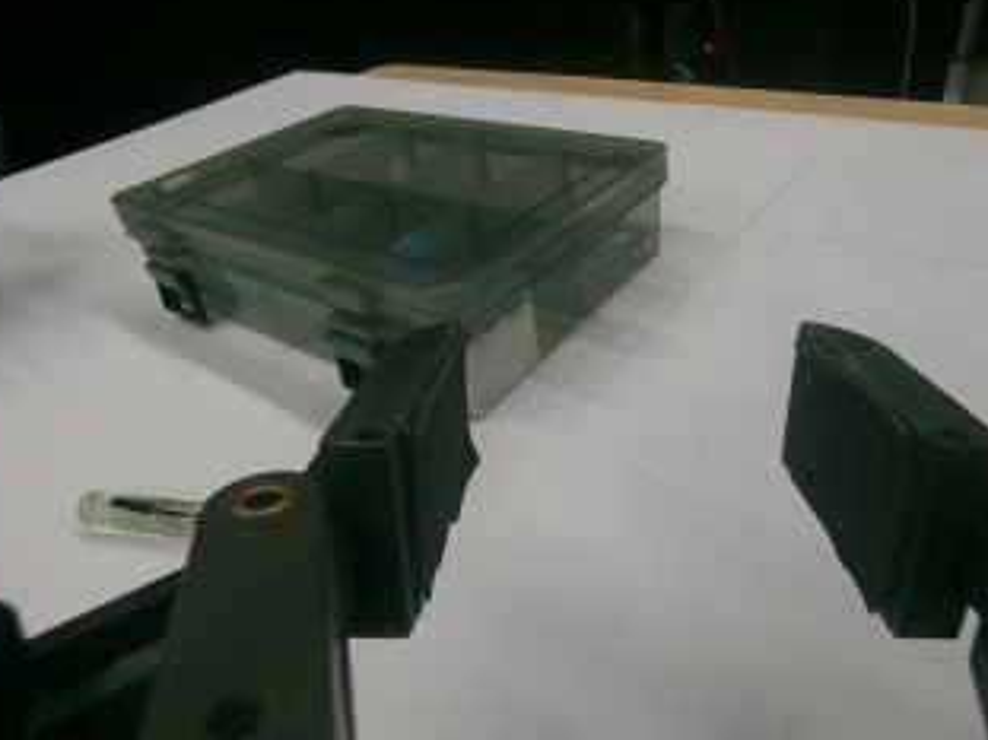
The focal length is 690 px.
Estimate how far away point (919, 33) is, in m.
1.441
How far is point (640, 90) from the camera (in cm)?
56.1
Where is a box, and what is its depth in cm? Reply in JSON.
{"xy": [376, 223], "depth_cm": 28.5}
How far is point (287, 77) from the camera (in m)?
0.633
